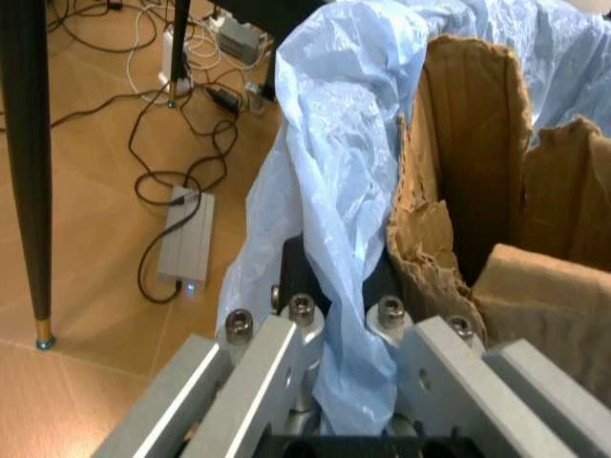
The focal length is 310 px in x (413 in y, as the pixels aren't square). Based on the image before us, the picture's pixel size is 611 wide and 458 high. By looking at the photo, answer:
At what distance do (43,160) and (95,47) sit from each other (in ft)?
3.202

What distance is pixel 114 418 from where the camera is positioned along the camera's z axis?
0.679 meters

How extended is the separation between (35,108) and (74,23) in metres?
1.094

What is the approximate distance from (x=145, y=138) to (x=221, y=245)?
1.349ft

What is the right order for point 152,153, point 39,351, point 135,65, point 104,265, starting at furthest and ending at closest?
point 135,65
point 152,153
point 104,265
point 39,351

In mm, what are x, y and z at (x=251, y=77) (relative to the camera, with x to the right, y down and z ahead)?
(-247, -570, 1462)

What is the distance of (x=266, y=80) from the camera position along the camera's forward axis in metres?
1.363

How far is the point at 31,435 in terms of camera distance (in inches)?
24.78

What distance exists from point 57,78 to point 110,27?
0.328m

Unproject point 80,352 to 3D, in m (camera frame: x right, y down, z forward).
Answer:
(-0.526, 0.203, 0.723)

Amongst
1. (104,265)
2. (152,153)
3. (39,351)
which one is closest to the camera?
(39,351)

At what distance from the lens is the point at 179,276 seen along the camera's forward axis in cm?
85.6

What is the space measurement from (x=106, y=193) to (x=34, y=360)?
390 mm

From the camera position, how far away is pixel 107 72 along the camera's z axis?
1148 millimetres

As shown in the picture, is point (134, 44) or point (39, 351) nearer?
point (39, 351)

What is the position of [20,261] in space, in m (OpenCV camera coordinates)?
(-0.704, 0.044, 0.760)

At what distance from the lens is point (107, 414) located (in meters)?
0.688

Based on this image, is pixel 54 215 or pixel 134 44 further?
pixel 134 44

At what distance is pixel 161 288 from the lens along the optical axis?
0.859 meters

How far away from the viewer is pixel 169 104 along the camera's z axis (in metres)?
1.195

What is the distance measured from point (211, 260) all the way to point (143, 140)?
427 millimetres

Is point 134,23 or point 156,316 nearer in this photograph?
point 156,316

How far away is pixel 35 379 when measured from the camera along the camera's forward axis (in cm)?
67.2
